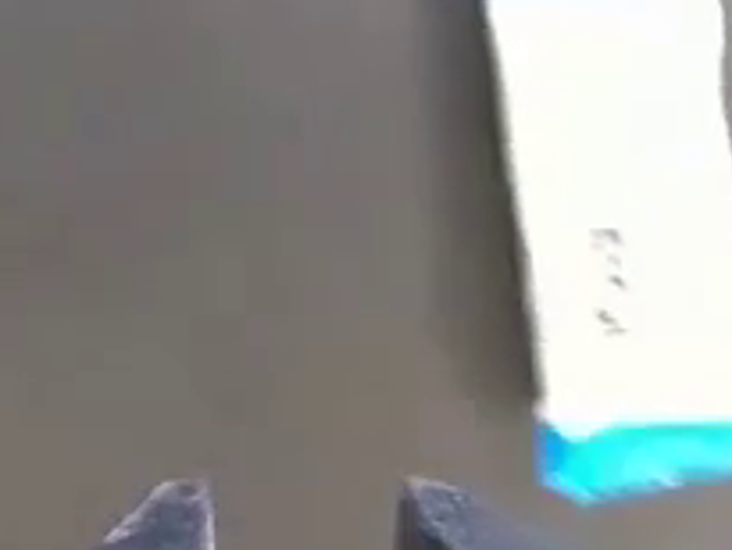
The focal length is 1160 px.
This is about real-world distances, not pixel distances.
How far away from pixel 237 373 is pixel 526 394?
48 mm

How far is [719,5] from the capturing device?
18.8 centimetres

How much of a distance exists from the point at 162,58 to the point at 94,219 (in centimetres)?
2.6

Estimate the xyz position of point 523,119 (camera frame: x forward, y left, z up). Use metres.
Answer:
(0.178, -0.022, 0.023)

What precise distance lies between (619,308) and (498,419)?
0.027m

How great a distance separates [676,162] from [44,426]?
0.104 metres

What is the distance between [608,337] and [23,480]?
95 mm

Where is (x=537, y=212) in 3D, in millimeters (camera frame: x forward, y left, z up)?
(182, -25, 9)

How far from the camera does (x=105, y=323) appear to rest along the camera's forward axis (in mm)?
176

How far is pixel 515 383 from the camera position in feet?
0.639

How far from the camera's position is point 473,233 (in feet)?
0.613

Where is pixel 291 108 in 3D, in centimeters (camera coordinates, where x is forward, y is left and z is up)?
(17.5, 1.2, 2.5)

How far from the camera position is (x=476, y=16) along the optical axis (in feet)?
0.587

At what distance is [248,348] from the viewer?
18.2 cm

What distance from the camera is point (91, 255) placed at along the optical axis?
0.567ft

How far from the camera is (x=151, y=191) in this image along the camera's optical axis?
0.567 ft

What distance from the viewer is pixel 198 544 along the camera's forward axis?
0.087 meters

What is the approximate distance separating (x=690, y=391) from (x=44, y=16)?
11.4 cm
